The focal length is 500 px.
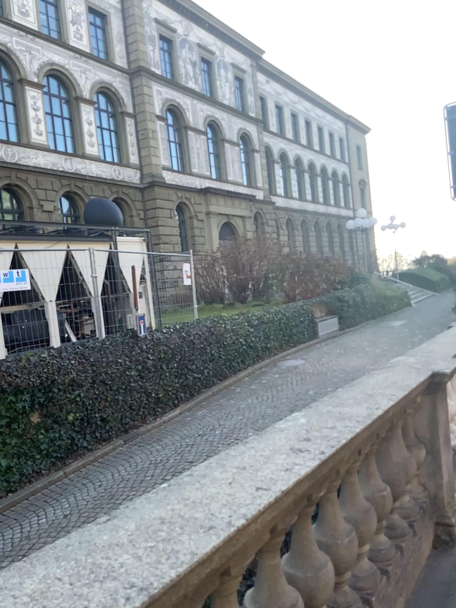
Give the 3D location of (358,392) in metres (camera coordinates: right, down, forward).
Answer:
(0.62, 0.44, 2.34)

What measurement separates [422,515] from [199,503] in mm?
2329

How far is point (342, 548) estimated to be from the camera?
1.92 meters

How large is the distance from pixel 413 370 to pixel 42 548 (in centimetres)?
228

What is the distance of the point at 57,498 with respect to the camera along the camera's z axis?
1.28 m

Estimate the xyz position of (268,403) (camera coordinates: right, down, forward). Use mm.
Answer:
(187, 480, 2248)

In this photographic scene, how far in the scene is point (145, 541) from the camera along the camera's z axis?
39.9 inches

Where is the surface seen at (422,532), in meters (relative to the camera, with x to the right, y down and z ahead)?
(1.08, 1.30, 2.76)

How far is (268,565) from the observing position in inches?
61.0

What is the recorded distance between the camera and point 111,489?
131cm

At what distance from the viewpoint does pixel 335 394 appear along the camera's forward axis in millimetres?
2328

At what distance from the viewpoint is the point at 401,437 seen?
272 centimetres

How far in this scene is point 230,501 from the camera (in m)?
1.20

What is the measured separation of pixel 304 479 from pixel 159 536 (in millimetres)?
493

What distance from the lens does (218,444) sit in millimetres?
1657
